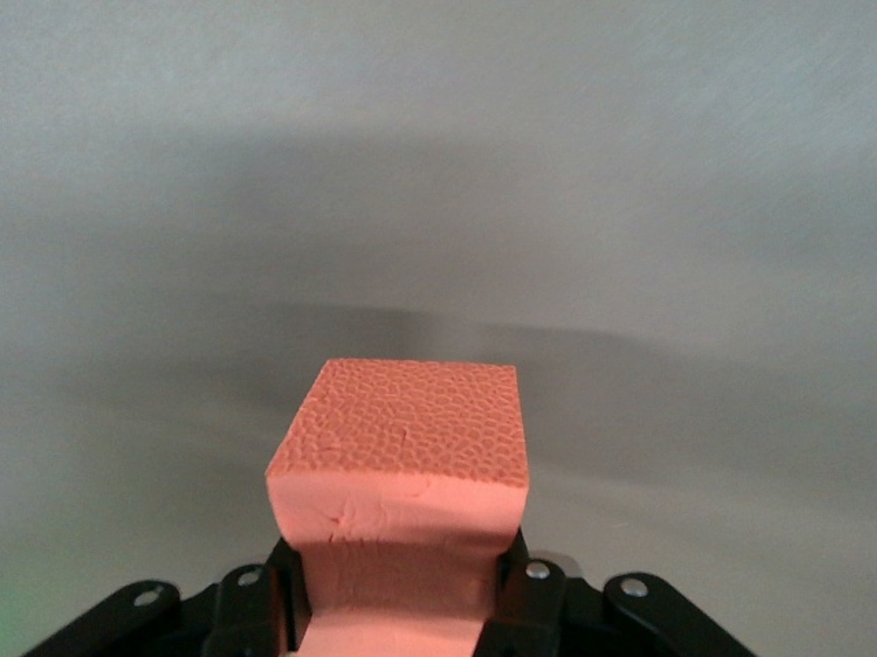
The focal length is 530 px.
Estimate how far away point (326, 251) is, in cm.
23.9
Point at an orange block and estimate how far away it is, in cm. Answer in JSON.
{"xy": [398, 475], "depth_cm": 11.9}
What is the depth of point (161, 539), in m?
0.32
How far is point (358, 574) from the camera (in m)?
0.13
